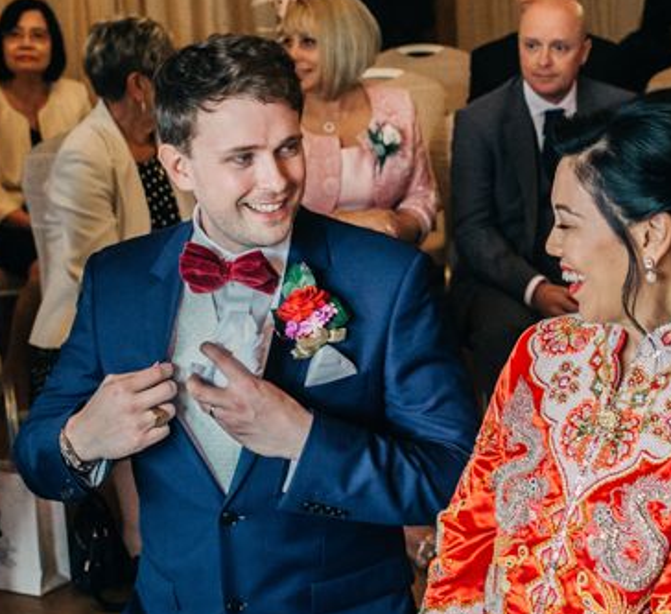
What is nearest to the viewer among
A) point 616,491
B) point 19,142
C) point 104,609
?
point 616,491

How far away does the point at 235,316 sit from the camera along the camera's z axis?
2.06 m

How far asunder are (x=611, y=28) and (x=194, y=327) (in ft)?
28.4

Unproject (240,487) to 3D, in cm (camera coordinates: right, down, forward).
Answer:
(-11, 21, 200)

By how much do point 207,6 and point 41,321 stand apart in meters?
3.78

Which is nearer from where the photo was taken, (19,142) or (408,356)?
(408,356)

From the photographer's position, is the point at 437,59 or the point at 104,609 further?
the point at 437,59

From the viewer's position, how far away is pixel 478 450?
197cm

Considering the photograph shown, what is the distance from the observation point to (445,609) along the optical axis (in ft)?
6.44

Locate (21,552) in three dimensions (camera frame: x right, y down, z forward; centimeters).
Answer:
(-72, 56, 389)

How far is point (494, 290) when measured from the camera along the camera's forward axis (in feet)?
14.5

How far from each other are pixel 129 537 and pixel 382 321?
1.97m

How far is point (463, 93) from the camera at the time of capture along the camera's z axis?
5.96 metres

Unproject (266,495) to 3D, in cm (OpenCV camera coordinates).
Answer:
(-8, 22, 201)

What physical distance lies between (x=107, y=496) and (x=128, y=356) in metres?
1.95

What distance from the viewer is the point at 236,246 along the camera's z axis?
81.1 inches

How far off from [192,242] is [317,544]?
40cm

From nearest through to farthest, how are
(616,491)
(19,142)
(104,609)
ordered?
(616,491), (104,609), (19,142)

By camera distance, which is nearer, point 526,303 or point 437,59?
point 526,303

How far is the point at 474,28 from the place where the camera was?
9.28 m

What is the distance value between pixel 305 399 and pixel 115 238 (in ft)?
6.25

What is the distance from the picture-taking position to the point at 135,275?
211 centimetres

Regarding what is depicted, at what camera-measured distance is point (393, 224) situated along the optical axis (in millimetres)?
4174
